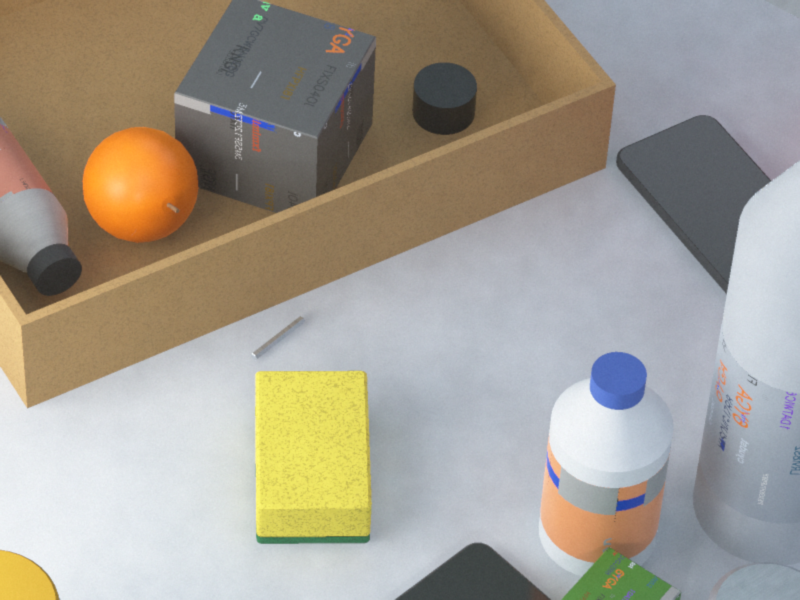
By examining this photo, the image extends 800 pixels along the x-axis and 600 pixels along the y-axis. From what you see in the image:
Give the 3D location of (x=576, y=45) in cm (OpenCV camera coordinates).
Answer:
(10.8, -15.6, 207.4)

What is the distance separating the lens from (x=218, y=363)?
199.8 centimetres

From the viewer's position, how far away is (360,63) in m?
2.049

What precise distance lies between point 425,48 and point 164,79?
0.169m

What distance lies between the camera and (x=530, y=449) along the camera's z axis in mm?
1965

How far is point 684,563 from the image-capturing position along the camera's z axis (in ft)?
6.288

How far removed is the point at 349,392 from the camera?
1.942m

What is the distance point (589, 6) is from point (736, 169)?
0.563 feet

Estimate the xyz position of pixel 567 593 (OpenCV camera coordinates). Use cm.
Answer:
(9.2, 16.1, 185.3)

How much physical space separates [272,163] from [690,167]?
0.265 meters

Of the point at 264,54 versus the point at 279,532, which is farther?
the point at 264,54

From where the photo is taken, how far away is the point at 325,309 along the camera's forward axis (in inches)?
79.85

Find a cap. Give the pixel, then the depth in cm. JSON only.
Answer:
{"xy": [444, 98], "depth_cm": 210.6}

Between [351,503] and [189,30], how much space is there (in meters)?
0.416

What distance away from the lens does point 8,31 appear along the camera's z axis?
2165 mm

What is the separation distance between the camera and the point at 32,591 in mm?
1773

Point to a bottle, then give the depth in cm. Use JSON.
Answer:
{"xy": [605, 466], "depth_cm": 183.1}

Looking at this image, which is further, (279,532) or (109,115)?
(109,115)

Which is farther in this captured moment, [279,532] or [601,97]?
[601,97]
